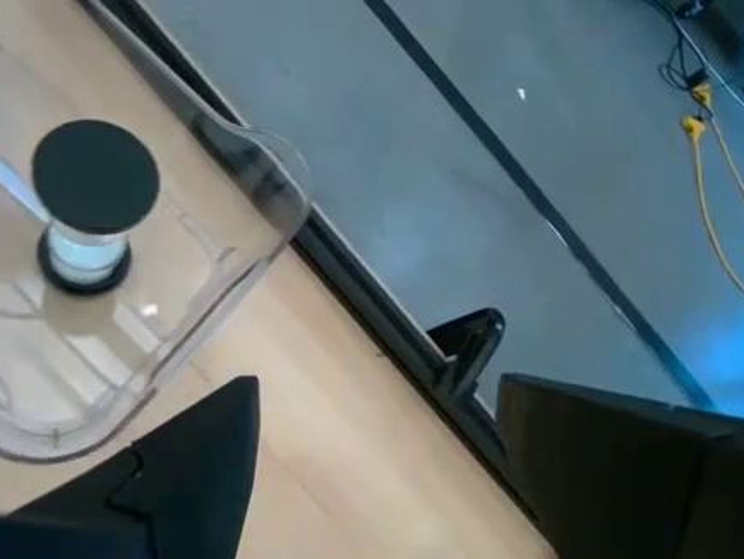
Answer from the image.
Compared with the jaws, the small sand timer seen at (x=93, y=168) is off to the left.
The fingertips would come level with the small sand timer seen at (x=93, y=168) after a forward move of 12.5 centimetres.
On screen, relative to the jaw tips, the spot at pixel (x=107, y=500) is lower.
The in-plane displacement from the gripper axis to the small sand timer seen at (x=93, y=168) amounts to 10.5 centimetres to the left and 3.0 centimetres up.
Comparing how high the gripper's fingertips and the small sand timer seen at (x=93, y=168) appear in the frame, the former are lower.
